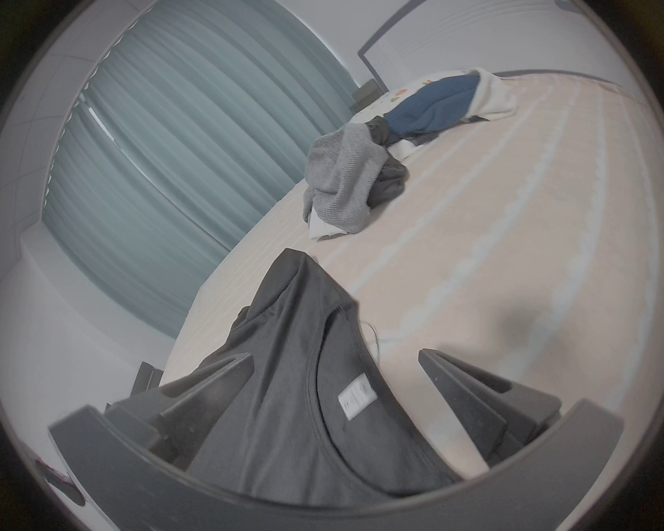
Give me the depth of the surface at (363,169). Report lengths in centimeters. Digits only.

22.3

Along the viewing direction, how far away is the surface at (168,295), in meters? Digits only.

1.464

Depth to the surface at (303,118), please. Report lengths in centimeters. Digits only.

108.1

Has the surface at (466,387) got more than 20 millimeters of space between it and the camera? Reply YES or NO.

YES

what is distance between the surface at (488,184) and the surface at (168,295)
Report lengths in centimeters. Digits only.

234.0

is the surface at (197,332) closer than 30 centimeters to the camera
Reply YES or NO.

NO

